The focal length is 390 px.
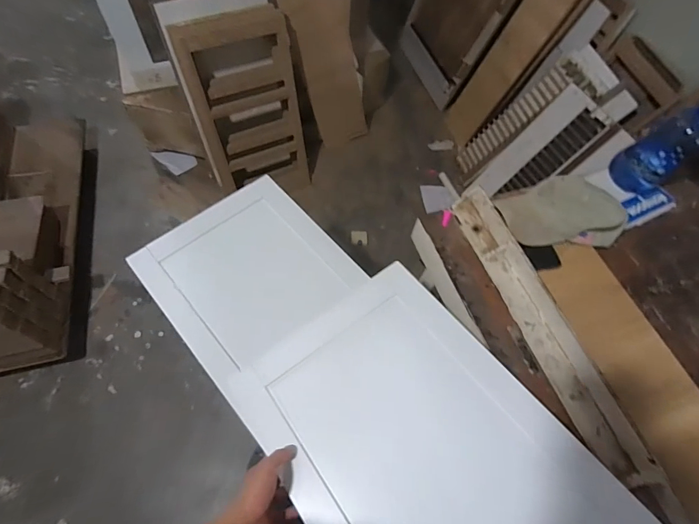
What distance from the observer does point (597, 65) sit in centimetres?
152.0

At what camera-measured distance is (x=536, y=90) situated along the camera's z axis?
170.0cm

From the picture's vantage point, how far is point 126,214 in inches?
70.31

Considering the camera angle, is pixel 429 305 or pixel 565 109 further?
pixel 565 109

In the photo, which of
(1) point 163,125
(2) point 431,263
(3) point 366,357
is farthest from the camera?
(1) point 163,125

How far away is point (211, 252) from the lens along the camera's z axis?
91.6 cm

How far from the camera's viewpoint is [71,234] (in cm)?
147.9

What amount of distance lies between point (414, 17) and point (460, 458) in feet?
8.036

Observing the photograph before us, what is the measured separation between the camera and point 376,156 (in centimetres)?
190.1

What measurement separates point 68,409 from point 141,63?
141.8 cm

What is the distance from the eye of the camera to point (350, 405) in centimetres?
63.9

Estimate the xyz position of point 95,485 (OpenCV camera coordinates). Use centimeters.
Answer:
(-84.3, 74.1, 128.7)

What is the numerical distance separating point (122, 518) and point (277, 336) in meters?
0.980

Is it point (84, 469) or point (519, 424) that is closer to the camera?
point (519, 424)

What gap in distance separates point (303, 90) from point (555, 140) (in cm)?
106.4

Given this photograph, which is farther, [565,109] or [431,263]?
[565,109]

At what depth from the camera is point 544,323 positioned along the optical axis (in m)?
0.716

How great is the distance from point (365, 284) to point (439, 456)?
1.157 feet

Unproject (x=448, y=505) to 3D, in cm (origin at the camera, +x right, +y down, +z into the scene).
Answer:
(14.5, 35.5, 56.7)

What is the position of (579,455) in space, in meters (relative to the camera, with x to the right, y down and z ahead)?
(0.332, 0.280, 0.561)

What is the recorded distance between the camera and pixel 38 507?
125.3cm

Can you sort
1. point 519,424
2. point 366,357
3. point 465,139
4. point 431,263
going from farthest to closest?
point 465,139, point 431,263, point 366,357, point 519,424

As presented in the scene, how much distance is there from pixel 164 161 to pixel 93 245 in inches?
19.70
